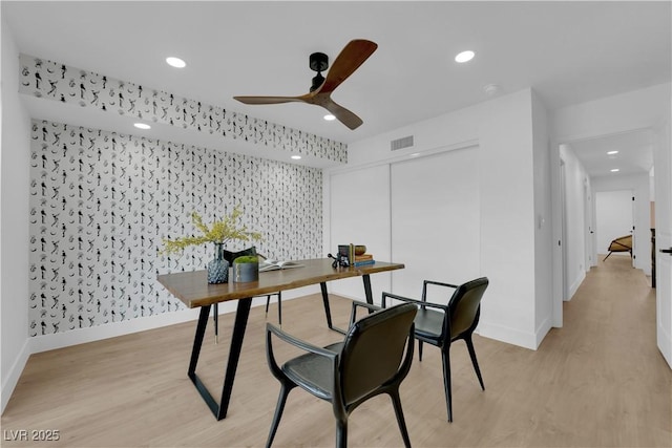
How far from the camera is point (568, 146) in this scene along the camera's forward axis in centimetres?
443

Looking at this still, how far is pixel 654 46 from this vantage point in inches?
82.5

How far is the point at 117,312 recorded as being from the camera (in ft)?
10.0

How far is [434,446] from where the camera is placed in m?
1.51

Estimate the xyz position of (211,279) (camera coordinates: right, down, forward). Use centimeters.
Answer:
(-80, 36, 188)

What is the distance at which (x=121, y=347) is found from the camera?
2.76 meters

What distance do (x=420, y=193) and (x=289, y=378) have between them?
292 centimetres

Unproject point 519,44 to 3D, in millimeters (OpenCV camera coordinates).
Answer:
(1313, -1287, 2090)

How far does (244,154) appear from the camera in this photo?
399 cm

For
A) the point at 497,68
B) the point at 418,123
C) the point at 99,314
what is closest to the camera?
the point at 497,68

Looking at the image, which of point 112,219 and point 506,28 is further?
point 112,219

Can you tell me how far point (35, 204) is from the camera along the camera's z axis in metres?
2.64

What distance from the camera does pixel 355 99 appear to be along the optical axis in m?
3.03

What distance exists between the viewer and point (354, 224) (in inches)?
181

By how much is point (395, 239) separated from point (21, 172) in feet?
12.4

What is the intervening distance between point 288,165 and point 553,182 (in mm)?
3472

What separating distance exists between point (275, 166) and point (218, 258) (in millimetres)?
2705

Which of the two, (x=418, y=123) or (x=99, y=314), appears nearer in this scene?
(x=99, y=314)

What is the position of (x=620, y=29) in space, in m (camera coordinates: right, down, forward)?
(1.87, -1.28, 1.92)

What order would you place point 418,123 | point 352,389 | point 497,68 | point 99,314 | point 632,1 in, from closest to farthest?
point 352,389, point 632,1, point 497,68, point 99,314, point 418,123

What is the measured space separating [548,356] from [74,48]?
176 inches

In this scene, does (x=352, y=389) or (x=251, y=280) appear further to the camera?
(x=251, y=280)

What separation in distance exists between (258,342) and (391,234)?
2.21 metres
